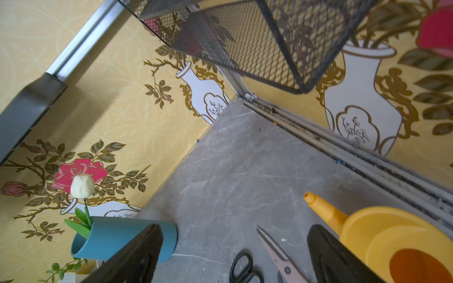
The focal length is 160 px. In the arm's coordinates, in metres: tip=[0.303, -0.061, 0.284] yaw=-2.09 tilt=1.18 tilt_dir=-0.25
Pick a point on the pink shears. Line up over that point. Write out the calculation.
Pink shears: pixel (277, 252)
Where the gripper would land: (315, 257)
Gap right in the image ≈ -0.068 m
Gap up in the image ≈ 0.007 m
Image right, in the arm's axes = (cos(yaw), sin(yaw)) = (cos(-2.09), sin(-2.09)) = (-0.496, -0.868)
Image up, in the arm's axes = (-sin(yaw), cos(yaw)) = (0.868, -0.496)
Move = gap right · image right + gap up · image up = -0.068 · (-0.496, -0.868) + 0.007 · (0.868, -0.496) = (0.040, 0.056) m
Target = tip + move = (0.303, -0.061) + (0.040, 0.056) = (0.343, -0.005) m
Distance to move = √(0.040² + 0.056²) = 0.069 m
Lined up to begin with (within 0.02 m)? 0.069 ≥ 0.02, so no
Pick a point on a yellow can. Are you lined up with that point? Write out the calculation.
Yellow can: pixel (392, 232)
Where the gripper would land: (315, 257)
Gap right in the image ≈ 0.100 m
Gap up in the image ≈ 0.013 m
Image right, in the arm's axes = (cos(yaw), sin(yaw)) = (cos(-2.09), sin(-2.09)) = (-0.496, -0.868)
Image up, in the arm's axes = (-sin(yaw), cos(yaw)) = (0.868, -0.496)
Move = gap right · image right + gap up · image up = 0.100 · (-0.496, -0.868) + 0.013 · (0.868, -0.496) = (-0.038, -0.093) m
Target = tip + move = (0.303, -0.061) + (-0.038, -0.093) = (0.265, -0.154) m
Distance to move = √((-0.038)² + (-0.093)²) = 0.100 m
Lined up (within 0.02 m)? 0.100 ≥ 0.02, so no
